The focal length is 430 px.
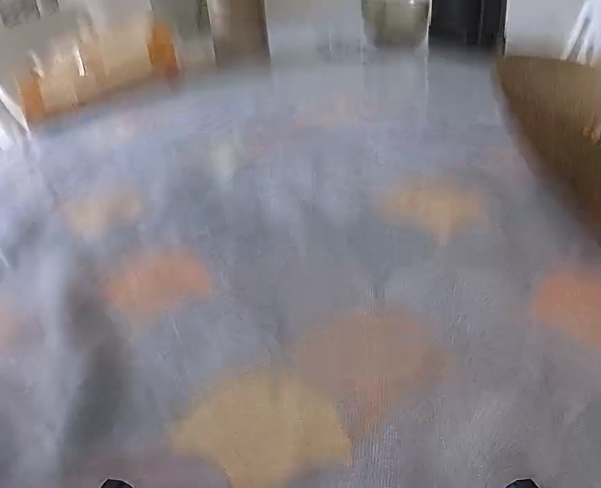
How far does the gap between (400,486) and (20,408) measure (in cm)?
14.8

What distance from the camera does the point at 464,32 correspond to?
1.723 feet

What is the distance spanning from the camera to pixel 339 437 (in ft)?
0.399

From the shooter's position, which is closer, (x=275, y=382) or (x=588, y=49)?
(x=275, y=382)

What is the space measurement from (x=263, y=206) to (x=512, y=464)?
17.2cm

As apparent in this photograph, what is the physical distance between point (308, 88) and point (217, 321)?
30.4 cm

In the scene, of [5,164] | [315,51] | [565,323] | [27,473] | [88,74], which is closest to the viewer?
[27,473]

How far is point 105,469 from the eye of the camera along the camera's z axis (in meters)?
0.116

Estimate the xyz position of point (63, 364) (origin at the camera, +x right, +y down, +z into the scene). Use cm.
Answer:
(-9.9, 4.4, 15.4)

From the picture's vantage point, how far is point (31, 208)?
272 mm

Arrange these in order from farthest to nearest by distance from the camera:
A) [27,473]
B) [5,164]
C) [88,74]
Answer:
[88,74]
[5,164]
[27,473]

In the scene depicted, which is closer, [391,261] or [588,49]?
[391,261]

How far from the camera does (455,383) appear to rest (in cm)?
13.4

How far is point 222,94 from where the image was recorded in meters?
0.412

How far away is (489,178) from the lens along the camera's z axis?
24.5cm

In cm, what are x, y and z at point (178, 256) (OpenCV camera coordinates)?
(-5.9, 0.4, 20.3)

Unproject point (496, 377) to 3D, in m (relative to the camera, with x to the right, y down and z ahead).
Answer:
(0.069, 0.044, 0.134)

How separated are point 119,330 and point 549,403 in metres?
0.170

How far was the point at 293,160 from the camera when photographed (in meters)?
0.272

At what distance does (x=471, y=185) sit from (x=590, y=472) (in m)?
0.174

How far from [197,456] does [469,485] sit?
0.085 m

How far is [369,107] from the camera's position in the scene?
0.348 metres

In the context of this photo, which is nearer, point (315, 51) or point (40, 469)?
point (40, 469)
